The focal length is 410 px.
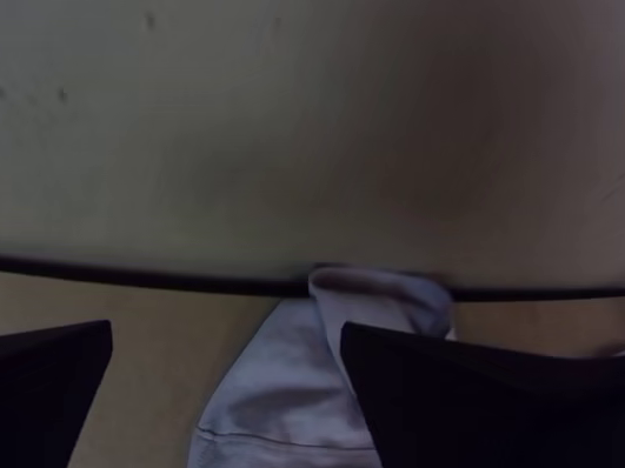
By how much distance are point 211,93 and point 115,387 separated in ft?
0.574

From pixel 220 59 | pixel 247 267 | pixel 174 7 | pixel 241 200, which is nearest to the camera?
pixel 174 7

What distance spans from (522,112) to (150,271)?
0.805ft

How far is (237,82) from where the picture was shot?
0.478ft

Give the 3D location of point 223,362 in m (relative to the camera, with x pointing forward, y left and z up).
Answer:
(0.239, 0.053, -0.080)

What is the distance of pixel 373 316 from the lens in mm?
272

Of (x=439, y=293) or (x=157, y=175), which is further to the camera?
(x=439, y=293)

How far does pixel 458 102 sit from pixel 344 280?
154mm

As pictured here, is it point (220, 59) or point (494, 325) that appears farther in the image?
point (494, 325)

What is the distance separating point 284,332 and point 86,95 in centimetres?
18.3

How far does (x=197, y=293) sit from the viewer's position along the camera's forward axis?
25.4 centimetres

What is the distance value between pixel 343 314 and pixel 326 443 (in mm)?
84

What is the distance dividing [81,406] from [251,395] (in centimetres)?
16.6

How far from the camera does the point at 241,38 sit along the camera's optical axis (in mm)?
129

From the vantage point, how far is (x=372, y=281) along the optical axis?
0.293m

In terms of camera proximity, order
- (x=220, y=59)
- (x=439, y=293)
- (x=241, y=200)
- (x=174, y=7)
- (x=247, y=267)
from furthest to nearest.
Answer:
(x=439, y=293) > (x=247, y=267) > (x=241, y=200) > (x=220, y=59) > (x=174, y=7)

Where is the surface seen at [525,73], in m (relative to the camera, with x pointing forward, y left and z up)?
(0.153, -0.098, 0.069)

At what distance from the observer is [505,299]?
13.92 inches

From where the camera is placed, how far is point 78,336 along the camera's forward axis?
0.074m

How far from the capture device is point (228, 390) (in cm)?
22.9

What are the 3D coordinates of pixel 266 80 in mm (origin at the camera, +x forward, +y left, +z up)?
(147, 16, 58)

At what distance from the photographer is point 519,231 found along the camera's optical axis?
0.268 metres

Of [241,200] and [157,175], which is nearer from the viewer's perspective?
[157,175]
